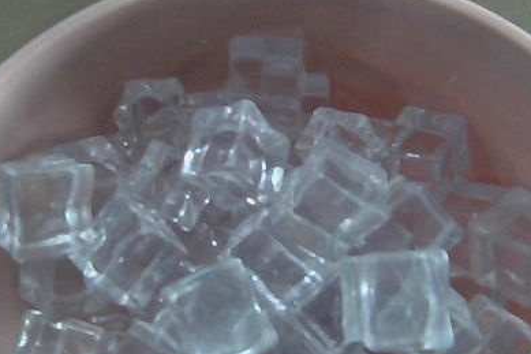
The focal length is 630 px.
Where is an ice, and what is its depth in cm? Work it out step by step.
Position in the image: (393, 291)
Edges: (342, 304), (447, 298)
Span in pixels = sqrt((447 - 342)^2 + (304 - 298)^2) = 105 px
True span ≈ 2.5 cm
Distance from the camera = focal length * true span / span in pixels = 630 * 2.5 / 105 = 15.0 cm
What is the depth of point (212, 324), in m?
0.157
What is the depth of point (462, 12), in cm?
14.9
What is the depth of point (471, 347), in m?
0.178
